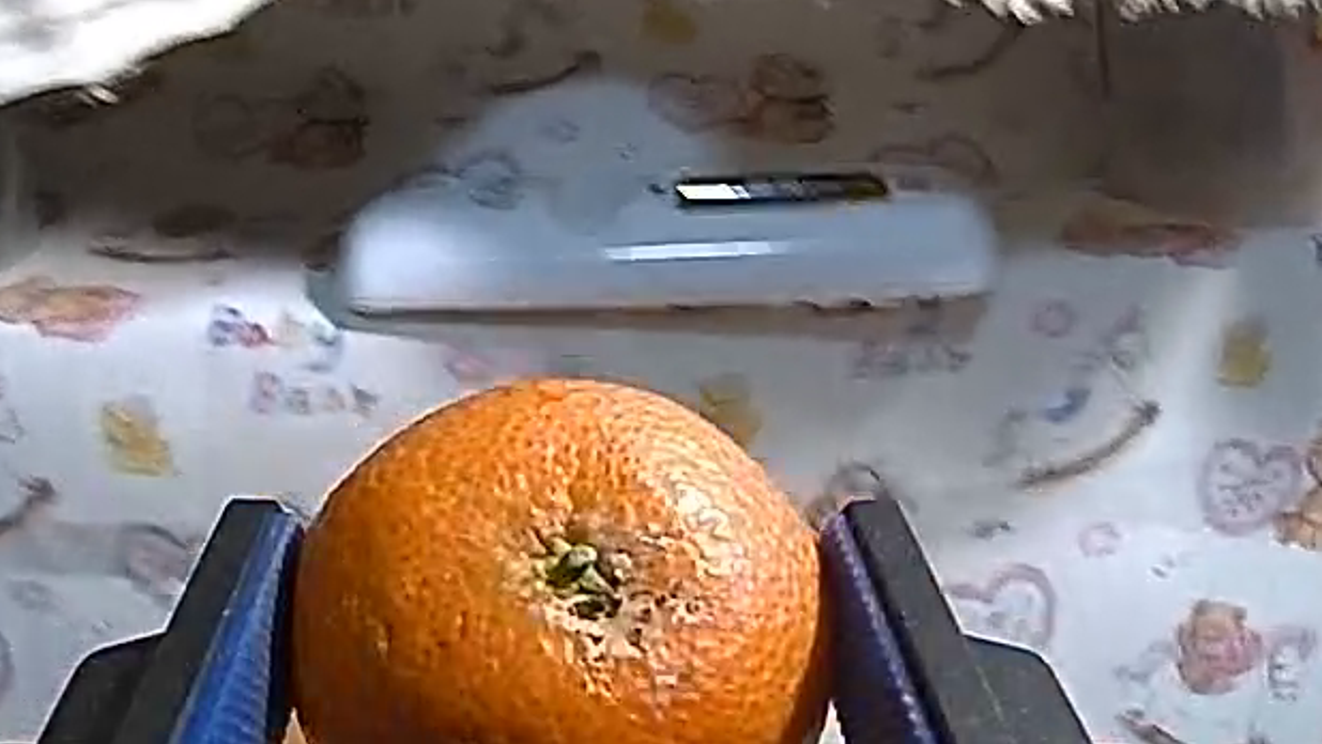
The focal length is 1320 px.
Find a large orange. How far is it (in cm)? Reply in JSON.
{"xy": [557, 614], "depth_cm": 9.9}
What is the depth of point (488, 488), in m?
0.11
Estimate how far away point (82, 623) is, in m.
0.29
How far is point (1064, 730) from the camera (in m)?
0.09
